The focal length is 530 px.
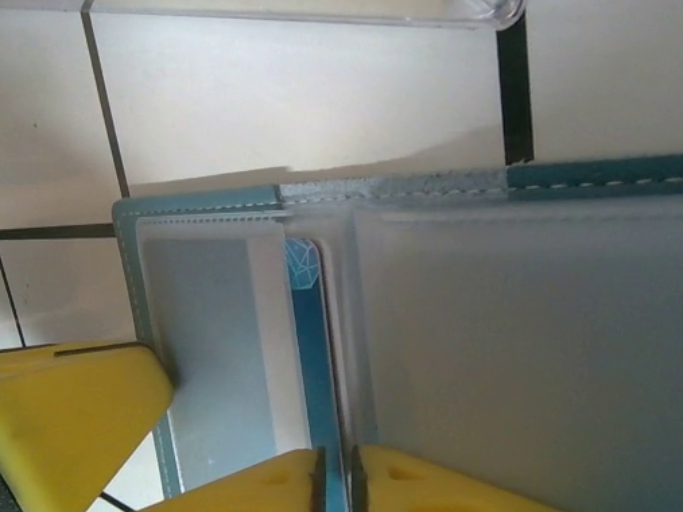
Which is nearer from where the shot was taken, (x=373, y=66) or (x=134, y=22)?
(x=373, y=66)

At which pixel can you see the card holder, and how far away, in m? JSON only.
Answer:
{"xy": [571, 395], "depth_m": 0.066}

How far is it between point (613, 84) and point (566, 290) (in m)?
0.025

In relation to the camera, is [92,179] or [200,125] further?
[92,179]

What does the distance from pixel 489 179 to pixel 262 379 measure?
5.9 cm

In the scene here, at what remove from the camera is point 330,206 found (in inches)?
3.46

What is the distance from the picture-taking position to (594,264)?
62mm

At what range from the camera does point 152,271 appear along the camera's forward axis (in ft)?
0.415

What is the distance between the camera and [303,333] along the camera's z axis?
0.092 metres

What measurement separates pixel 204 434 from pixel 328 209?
7.0 cm

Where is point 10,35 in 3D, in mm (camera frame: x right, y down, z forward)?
(-94, -62, 150)

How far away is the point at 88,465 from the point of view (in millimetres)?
102

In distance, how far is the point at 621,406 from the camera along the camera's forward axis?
0.063 metres

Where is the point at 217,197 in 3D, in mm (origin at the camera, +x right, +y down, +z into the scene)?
(-25, -12, 108)

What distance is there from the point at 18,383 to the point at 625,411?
0.332ft

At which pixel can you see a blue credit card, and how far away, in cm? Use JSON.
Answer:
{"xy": [314, 341], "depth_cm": 9.0}

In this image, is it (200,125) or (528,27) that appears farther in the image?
(200,125)

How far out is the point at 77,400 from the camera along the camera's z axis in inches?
4.15

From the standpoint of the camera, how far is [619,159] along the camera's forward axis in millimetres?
64
